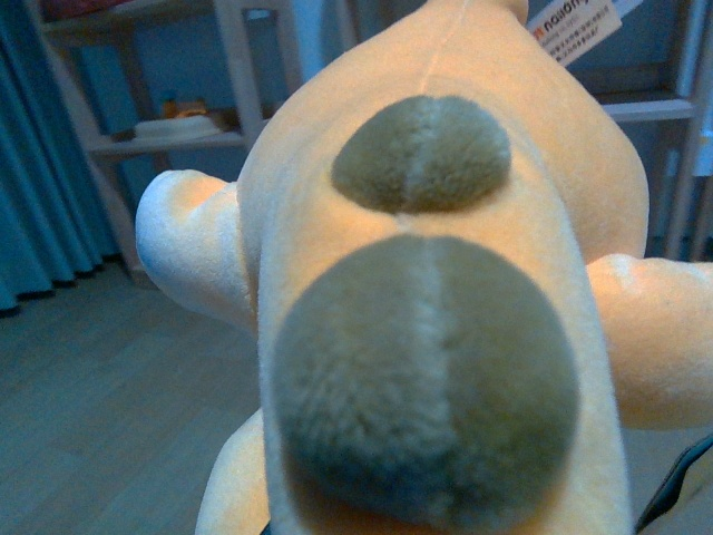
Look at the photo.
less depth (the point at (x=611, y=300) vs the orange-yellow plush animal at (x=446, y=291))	The orange-yellow plush animal at (x=446, y=291)
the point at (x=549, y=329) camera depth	6.1 centimetres
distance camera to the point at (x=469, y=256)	6.3 centimetres
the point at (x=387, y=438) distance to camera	5.3 centimetres
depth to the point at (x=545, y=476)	5.5 centimetres
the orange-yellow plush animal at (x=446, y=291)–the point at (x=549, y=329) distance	1.6 centimetres
